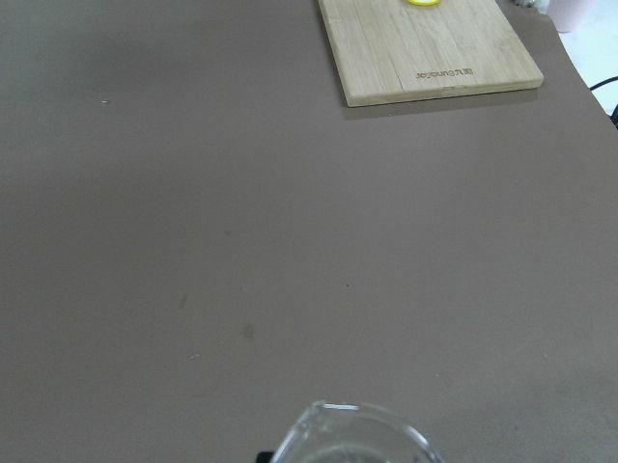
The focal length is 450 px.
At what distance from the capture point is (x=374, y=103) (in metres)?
0.522

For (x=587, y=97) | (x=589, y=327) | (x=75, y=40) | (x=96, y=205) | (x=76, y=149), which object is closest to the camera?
(x=589, y=327)

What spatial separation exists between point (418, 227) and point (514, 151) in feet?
0.505

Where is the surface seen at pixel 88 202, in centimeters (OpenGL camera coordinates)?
(-22.1, 2.8, -44.6)

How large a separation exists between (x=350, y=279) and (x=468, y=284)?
10.9 centimetres

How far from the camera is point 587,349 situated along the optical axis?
0.378 m

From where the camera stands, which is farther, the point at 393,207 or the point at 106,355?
the point at 393,207

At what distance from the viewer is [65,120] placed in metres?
0.503

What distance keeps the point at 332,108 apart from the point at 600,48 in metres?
0.538

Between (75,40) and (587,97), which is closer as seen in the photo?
(587,97)

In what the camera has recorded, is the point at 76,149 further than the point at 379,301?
Yes

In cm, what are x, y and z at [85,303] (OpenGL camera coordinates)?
(-19.6, -6.4, -39.0)

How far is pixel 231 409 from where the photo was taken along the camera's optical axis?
0.348 metres

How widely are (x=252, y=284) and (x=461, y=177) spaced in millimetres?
246

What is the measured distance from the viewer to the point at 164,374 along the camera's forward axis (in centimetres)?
36.0

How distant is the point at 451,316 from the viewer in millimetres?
391

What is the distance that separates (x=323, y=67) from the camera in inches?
22.05

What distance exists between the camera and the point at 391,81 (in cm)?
52.3

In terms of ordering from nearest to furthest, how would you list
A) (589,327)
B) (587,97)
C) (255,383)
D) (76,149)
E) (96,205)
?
(255,383)
(589,327)
(96,205)
(76,149)
(587,97)

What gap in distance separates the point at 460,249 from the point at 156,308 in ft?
0.931

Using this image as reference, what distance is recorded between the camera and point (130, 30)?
0.590 metres

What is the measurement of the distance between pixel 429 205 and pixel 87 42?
18.83 inches

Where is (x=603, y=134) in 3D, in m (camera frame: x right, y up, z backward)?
(0.335, 0.109, -0.507)
